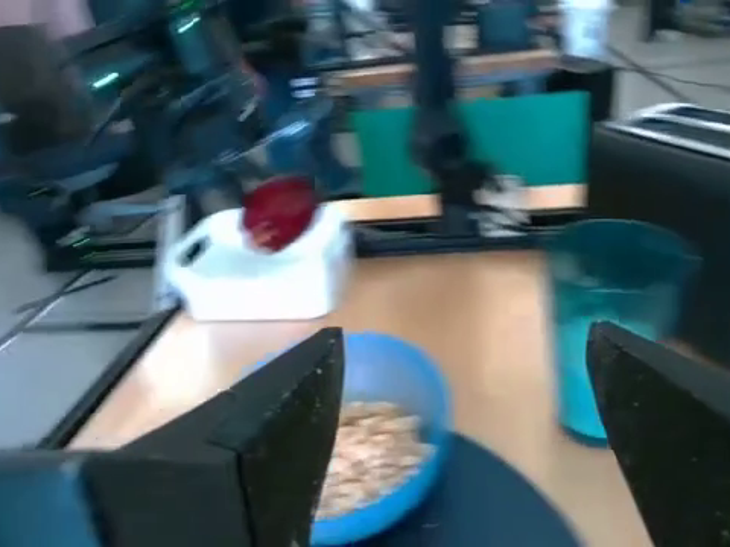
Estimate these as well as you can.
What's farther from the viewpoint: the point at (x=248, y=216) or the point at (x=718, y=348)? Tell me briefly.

the point at (x=248, y=216)

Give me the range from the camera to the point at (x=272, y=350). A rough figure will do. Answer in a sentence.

Its depth is about 55 cm.

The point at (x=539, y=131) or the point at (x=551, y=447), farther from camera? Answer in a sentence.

I think the point at (x=539, y=131).

